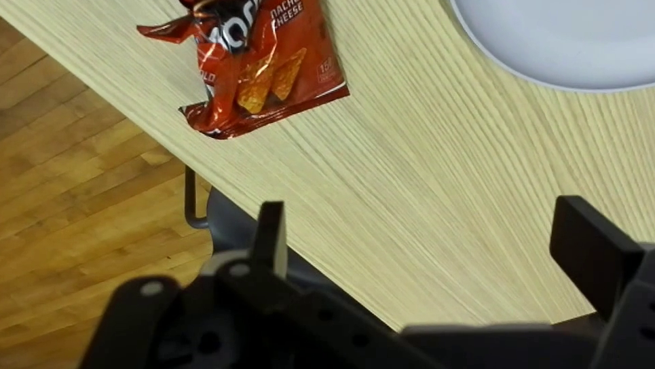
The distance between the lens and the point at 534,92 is 15 in.
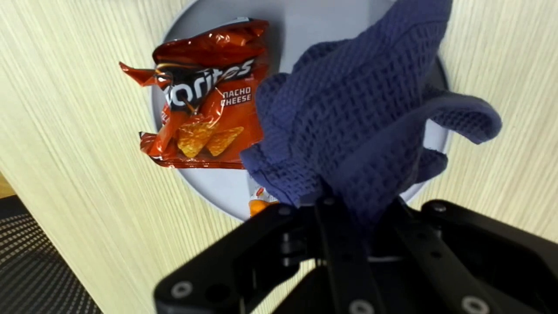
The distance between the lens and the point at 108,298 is 22 in.
